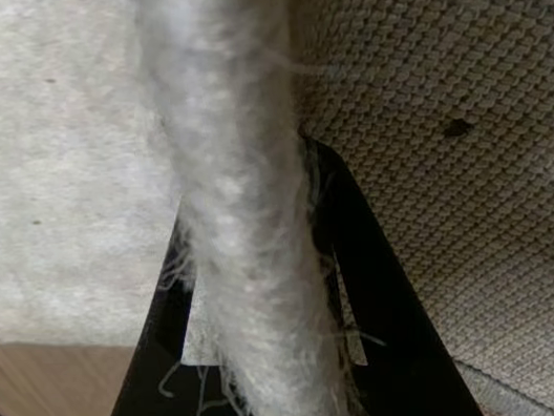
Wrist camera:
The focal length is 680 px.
Measured from the camera, point 114,338 is 0.52 m away.
Measured from the camera, point 13,238 is 0.48 m away.
Measured from the camera, point 494,76 is 0.17 m away.
Measured from the camera, point 538,157 is 0.18 m away.
Measured from the camera, point 28,7 is 0.34 m away.
Measured from the camera, point 551,70 is 0.17 m away.
In the real scene, point 13,238 and point 114,338 are separated by 0.11 m, point to point.
A string stretched from point 28,7 to point 538,157 would measure 0.26 m.
